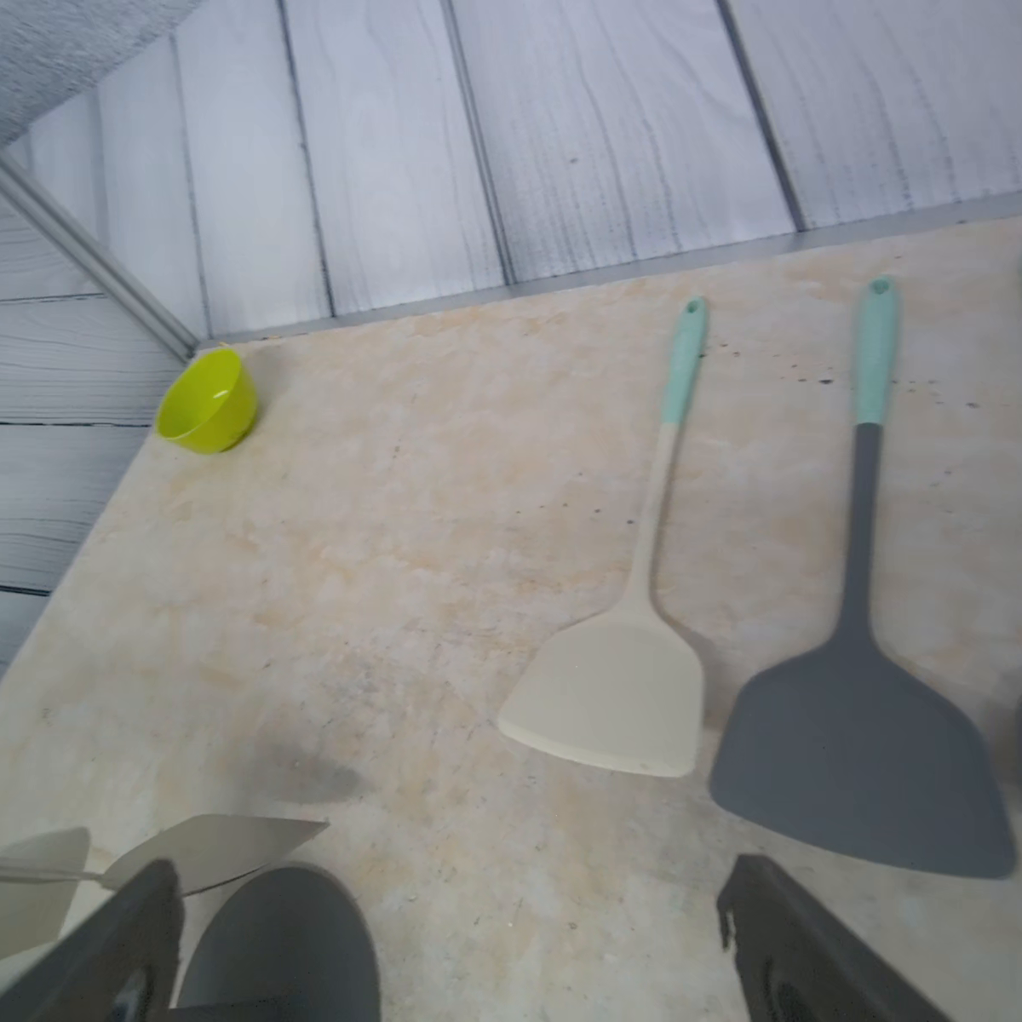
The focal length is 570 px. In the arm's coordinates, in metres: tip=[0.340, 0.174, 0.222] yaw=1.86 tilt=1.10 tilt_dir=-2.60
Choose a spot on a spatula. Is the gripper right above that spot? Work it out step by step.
Spatula: pixel (605, 704)
Spot straight below the gripper: (671, 922)
Error right in the image ≈ -0.010 m
Error up in the image ≈ 0.082 m
Image right, in the arm's axes = (cos(yaw), sin(yaw)) = (cos(1.86), sin(1.86)) = (-0.285, 0.958)
Image up, in the arm's axes = (-sin(yaw), cos(yaw)) = (-0.958, -0.285)
Move = error right * image right + error up * image up = -0.010 * (-0.285, 0.958) + 0.082 * (-0.958, -0.285) = (-0.076, -0.033) m
New position = tip + move = (0.340, 0.174) + (-0.076, -0.033) = (0.264, 0.141) m
Length of the move = sqrt((-0.076)^2 + (-0.033)^2) = 0.083 m
Lined up (within 0.02 m)? 0.083 >= 0.02, so no
